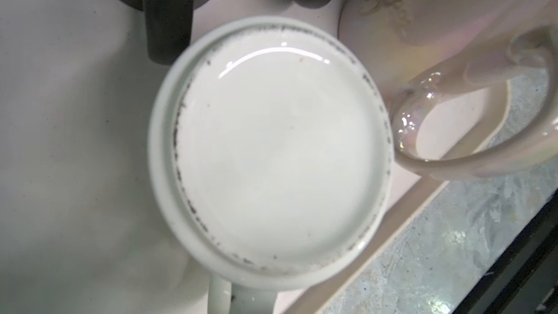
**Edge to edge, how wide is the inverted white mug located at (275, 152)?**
7.7 centimetres

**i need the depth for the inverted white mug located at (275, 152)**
9.1 centimetres

